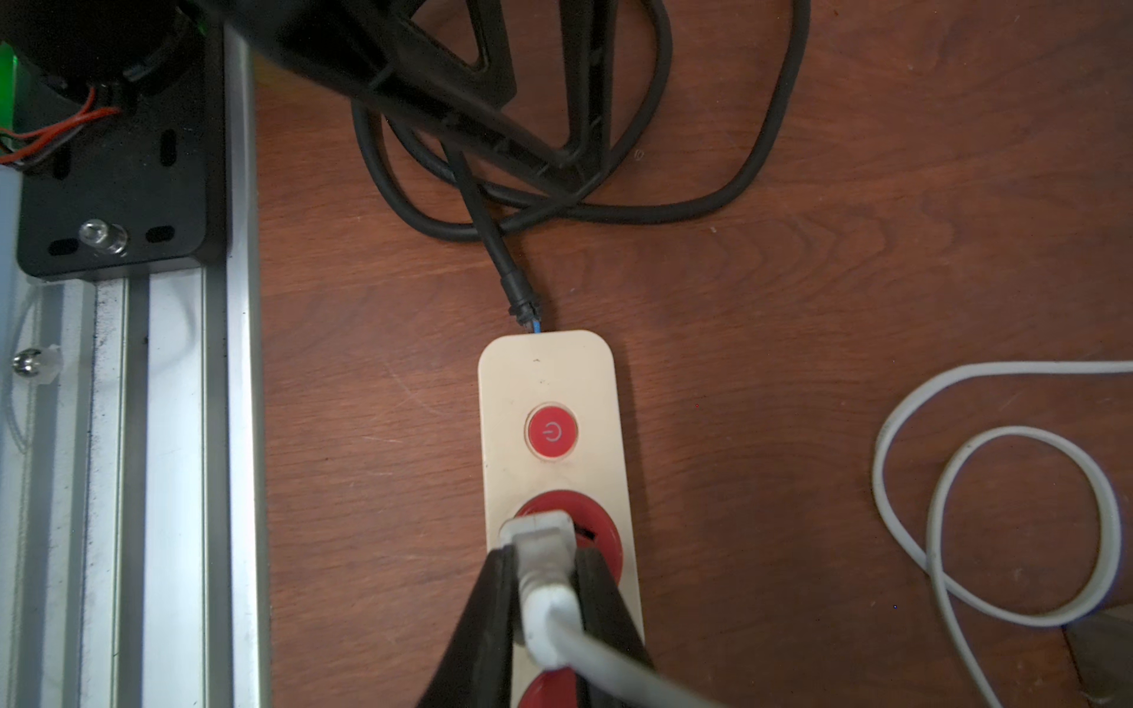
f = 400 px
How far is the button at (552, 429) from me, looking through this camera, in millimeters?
around 125 mm
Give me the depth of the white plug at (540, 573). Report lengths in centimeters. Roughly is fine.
around 8 cm
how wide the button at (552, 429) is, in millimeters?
around 16 mm
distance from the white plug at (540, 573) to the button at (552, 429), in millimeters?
around 50 mm
